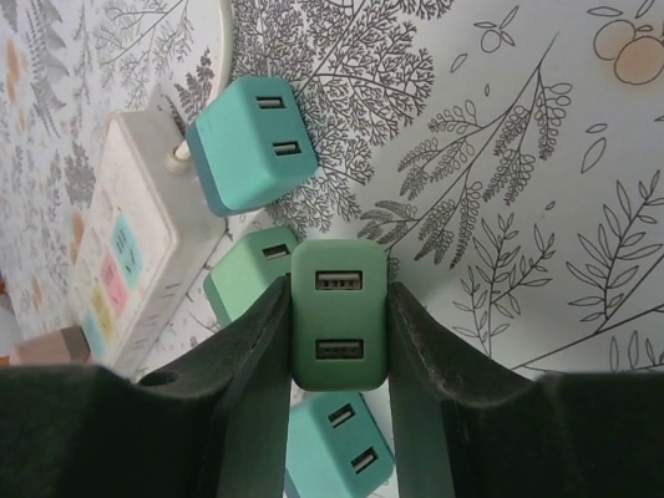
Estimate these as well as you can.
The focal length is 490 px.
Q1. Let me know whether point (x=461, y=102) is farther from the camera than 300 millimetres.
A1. No

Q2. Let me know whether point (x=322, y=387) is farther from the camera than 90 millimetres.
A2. Yes

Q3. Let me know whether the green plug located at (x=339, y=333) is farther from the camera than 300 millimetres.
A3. No

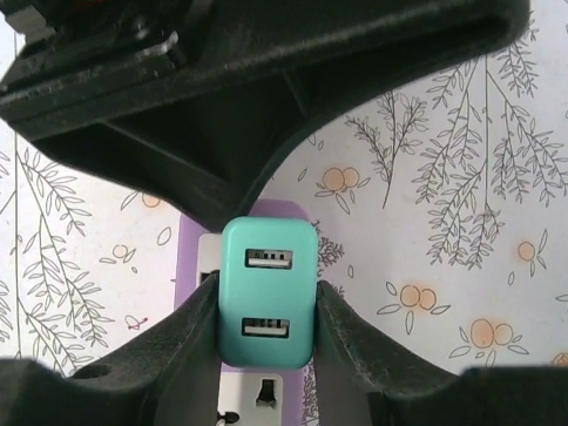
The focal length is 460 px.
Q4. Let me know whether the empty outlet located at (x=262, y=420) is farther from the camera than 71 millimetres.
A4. Yes

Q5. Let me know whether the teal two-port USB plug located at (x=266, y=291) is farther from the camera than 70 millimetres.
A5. Yes

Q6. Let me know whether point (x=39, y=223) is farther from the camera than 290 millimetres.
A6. No

